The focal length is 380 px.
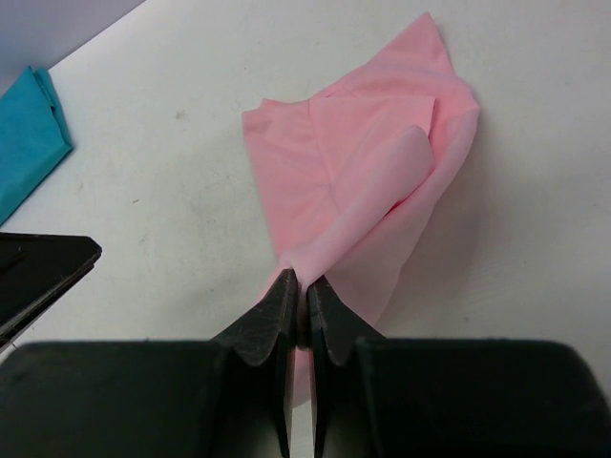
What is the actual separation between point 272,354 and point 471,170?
305 millimetres

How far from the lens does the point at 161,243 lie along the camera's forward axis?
0.458 metres

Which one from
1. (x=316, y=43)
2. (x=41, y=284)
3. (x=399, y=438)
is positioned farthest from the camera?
(x=316, y=43)

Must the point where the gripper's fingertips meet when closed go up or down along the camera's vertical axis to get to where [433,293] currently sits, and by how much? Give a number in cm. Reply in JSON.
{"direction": "down", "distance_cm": 3.6}

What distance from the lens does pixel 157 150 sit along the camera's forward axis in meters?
0.505

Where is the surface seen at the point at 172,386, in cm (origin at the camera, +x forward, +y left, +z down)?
(3.1, 1.1, 1.3)

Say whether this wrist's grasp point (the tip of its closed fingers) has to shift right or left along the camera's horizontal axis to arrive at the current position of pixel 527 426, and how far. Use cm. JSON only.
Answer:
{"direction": "right", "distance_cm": 2.0}

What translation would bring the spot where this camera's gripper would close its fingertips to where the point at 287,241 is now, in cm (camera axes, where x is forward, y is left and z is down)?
(22.9, 1.3, -0.4)

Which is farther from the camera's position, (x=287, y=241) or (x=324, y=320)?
(x=287, y=241)

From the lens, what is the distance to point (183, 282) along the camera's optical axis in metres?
0.429

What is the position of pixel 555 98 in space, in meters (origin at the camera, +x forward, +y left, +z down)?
(0.311, -0.210, -0.108)

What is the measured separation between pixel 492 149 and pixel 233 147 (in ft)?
0.913

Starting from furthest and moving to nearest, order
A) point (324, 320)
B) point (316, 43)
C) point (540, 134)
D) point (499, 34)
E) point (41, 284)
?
point (316, 43)
point (499, 34)
point (540, 134)
point (41, 284)
point (324, 320)

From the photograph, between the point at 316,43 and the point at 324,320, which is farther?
the point at 316,43

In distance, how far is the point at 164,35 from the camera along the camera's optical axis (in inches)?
22.16

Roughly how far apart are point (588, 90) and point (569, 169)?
2.74 inches

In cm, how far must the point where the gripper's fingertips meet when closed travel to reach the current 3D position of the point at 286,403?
5.8

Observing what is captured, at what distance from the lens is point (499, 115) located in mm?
326

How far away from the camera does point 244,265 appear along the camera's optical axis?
399mm

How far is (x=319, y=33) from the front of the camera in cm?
43.6

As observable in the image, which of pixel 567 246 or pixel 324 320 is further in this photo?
pixel 567 246

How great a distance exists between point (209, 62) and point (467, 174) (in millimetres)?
369

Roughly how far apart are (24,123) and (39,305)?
22.26 inches

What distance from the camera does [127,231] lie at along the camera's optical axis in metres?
0.489

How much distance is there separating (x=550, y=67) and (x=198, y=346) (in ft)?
1.275

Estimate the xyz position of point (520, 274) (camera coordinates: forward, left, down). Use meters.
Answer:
(0.290, -0.169, 0.036)

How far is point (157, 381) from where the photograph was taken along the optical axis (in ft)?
0.102
